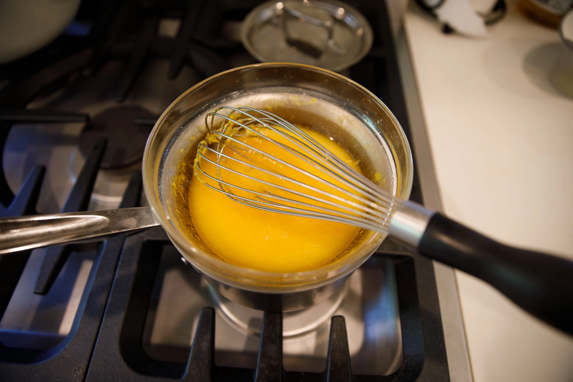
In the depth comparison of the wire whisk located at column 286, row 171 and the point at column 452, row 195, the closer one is the wire whisk located at column 286, row 171.
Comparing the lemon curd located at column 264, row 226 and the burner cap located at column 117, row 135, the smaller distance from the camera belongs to the lemon curd.
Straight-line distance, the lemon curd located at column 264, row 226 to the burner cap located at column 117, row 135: 0.184 metres.
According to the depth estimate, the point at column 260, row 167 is 0.303 metres from the camera.
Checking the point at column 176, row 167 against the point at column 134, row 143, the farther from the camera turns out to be the point at column 134, row 143.
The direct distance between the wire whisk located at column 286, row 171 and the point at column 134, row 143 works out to 0.154 metres.
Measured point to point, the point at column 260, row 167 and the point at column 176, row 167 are 0.061 metres apart.
